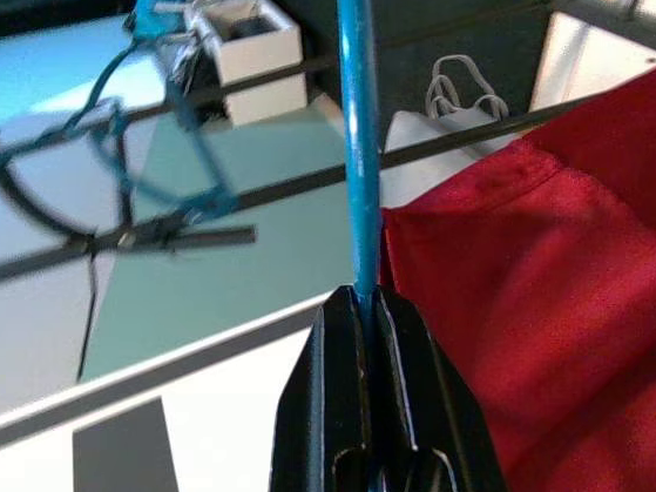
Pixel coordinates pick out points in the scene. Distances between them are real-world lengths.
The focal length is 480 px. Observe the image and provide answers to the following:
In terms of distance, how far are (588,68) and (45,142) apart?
3.141ft

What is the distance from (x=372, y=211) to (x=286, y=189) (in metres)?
0.39

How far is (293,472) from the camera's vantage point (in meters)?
0.07

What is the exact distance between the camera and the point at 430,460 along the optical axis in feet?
0.22

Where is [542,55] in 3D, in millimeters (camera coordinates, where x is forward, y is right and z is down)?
(1006, 458, -406)

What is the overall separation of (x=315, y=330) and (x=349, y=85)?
4.5 centimetres

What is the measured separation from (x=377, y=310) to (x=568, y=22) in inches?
42.27

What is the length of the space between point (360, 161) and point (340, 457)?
4.5cm

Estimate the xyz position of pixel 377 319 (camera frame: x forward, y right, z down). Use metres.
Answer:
(0.090, 0.009, 0.014)

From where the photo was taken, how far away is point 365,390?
0.07 meters

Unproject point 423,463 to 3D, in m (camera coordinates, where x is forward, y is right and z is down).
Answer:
(0.067, 0.013, 0.030)

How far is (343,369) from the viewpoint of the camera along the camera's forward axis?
78mm

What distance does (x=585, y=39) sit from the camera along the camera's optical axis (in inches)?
36.34

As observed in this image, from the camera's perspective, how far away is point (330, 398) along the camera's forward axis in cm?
7.2

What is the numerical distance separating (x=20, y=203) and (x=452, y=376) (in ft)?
1.44

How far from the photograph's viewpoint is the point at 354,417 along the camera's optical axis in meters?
0.07

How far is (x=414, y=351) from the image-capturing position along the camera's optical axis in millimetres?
80

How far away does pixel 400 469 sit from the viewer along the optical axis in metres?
0.07
